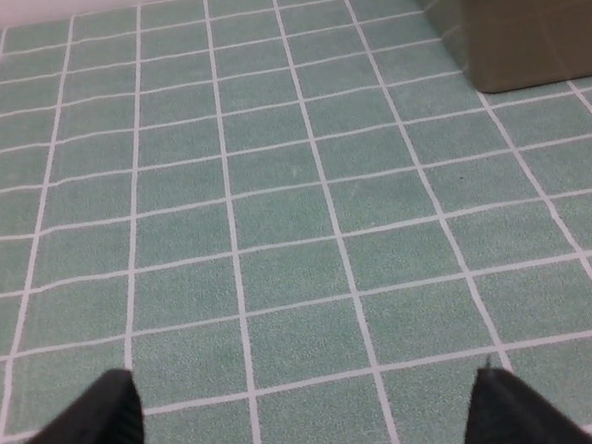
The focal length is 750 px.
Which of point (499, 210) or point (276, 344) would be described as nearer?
point (276, 344)

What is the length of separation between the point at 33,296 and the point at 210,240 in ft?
0.279

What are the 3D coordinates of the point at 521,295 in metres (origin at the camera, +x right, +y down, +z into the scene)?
(0.094, 0.031, 0.316)

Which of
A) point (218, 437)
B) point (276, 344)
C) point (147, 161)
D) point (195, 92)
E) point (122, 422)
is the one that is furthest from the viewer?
point (195, 92)

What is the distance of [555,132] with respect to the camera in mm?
394

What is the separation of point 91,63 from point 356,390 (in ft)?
1.042

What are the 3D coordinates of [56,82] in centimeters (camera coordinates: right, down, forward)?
(-15.5, -9.0, 49.1)

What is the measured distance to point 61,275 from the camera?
1.161 ft

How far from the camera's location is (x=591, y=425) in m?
0.268

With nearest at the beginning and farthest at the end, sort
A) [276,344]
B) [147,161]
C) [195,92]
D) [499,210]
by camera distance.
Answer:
1. [276,344]
2. [499,210]
3. [147,161]
4. [195,92]

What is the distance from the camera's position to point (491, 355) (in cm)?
29.5

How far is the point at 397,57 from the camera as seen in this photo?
46.8cm

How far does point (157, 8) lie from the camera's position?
55.3cm

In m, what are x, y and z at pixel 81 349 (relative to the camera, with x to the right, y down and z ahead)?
(-0.091, 0.054, 0.319)

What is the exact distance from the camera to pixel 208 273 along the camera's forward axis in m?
0.345

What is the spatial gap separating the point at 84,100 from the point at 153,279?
0.566 feet

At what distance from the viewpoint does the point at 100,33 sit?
1.750ft

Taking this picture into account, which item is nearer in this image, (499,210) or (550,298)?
(550,298)

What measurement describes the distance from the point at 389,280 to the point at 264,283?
5.6 cm

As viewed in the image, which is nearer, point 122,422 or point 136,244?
point 122,422

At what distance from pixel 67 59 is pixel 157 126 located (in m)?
0.116

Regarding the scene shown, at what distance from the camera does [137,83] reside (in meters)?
0.478

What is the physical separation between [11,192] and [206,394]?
184 mm
